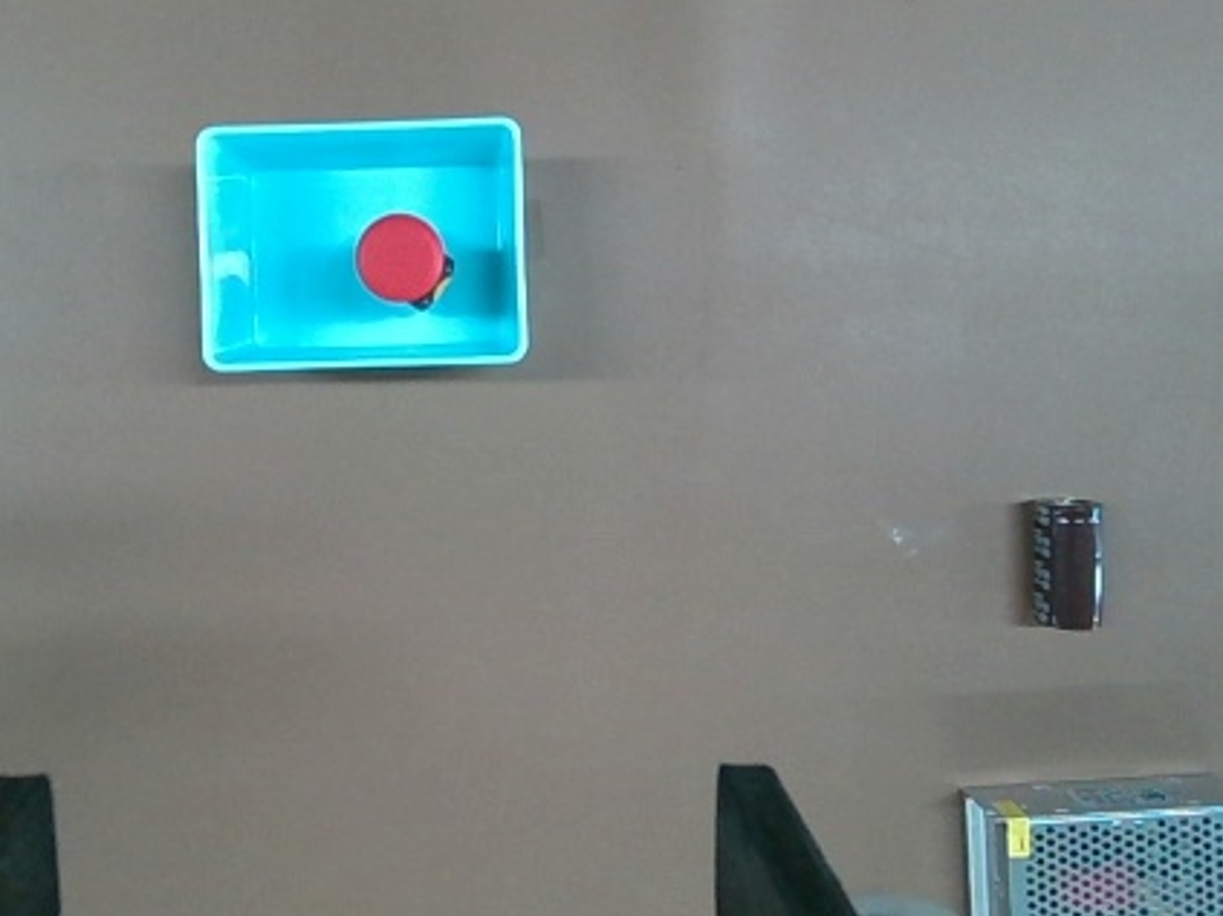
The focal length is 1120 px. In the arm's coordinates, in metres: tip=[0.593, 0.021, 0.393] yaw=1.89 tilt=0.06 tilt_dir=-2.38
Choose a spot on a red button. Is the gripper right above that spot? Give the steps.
Red button: at (400, 247)
Spot straight below the gripper: (466, 474)
Gap right in the image ≈ -0.024 m
Gap up in the image ≈ 0.108 m
Image right, in the arm's axes = (cos(yaw), sin(yaw)) = (cos(1.89), sin(1.89)) = (-0.314, 0.949)
Image up, in the arm's axes = (-sin(yaw), cos(yaw)) = (-0.949, -0.314)
Move = gap right × image right + gap up × image up = -0.024 × (-0.314, 0.949) + 0.108 × (-0.949, -0.314) = (-0.095, -0.057) m
Target = tip + move = (0.593, 0.021) + (-0.095, -0.057) = (0.498, -0.036) m
Length of the move = √((-0.095)² + (-0.057)²) = 0.111 m
Lined up (within 0.02 m)? 0.111 ≥ 0.02, so no
